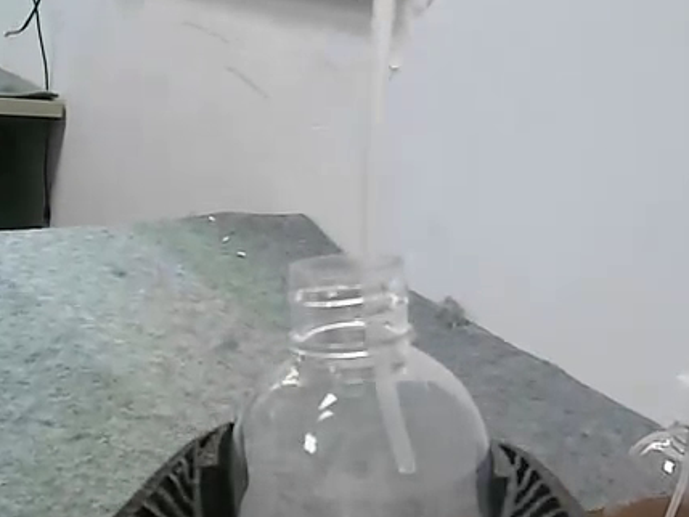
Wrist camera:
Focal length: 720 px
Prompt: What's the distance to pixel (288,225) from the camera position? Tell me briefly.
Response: Depth: 32.5 inches.

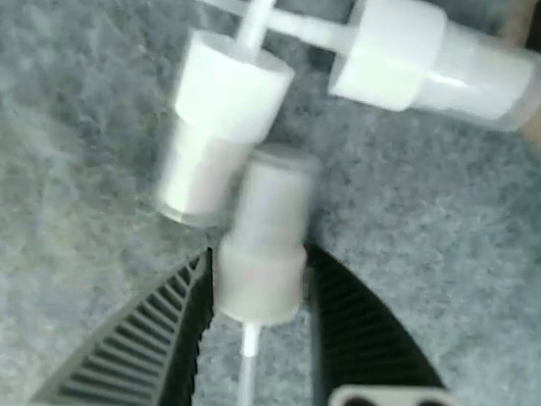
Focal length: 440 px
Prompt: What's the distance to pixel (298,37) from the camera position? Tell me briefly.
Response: Depth: 4.3 inches.

